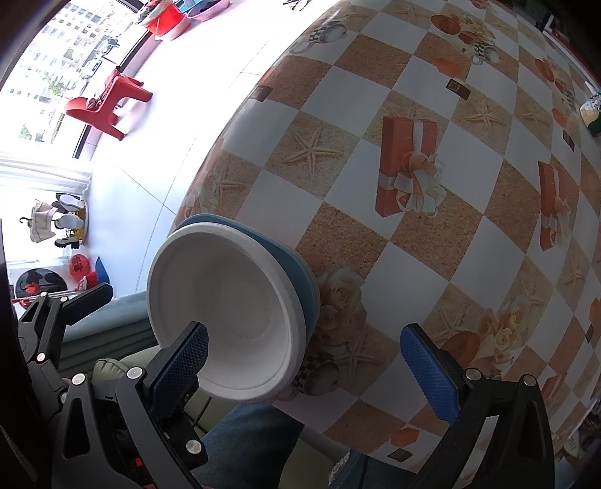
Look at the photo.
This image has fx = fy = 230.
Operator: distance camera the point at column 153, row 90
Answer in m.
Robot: ~1.03 m.
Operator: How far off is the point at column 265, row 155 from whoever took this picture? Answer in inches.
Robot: ~8 in.
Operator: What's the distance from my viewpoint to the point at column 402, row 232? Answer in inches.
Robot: ~7 in.
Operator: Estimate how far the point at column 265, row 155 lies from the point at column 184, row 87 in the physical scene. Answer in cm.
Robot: ~131 cm.
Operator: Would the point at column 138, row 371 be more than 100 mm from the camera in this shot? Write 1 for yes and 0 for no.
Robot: 0
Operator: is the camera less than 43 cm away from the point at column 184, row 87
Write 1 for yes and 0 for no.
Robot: 0
